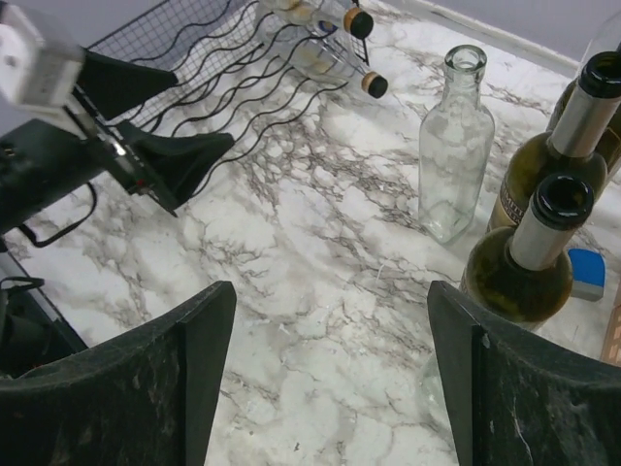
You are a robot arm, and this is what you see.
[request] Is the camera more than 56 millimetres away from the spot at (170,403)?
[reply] yes
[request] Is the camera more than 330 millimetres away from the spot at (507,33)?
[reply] yes
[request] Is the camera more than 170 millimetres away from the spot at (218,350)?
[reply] no
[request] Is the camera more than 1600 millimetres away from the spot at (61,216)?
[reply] no
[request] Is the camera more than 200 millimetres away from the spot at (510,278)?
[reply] yes
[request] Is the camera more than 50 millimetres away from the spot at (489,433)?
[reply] yes
